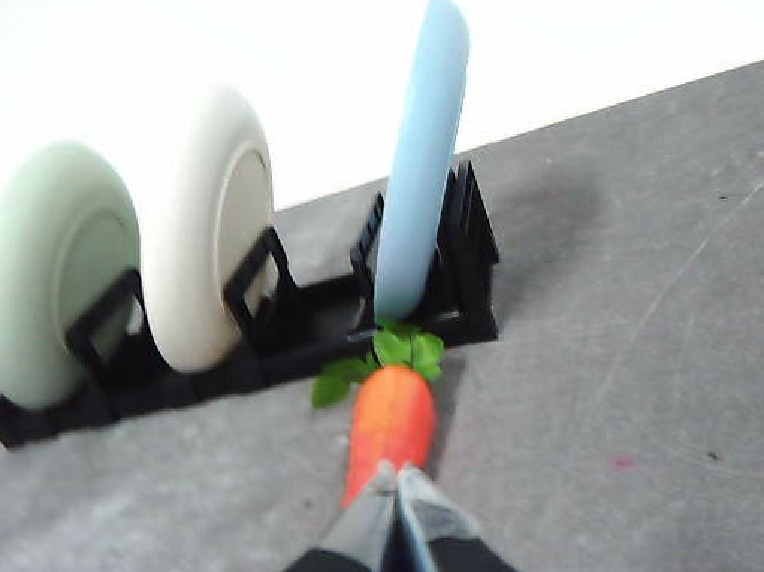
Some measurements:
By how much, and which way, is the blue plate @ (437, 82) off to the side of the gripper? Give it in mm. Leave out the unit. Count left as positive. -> -20
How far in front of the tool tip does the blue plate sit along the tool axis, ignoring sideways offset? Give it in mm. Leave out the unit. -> 242
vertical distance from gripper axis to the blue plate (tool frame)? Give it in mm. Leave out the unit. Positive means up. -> 78
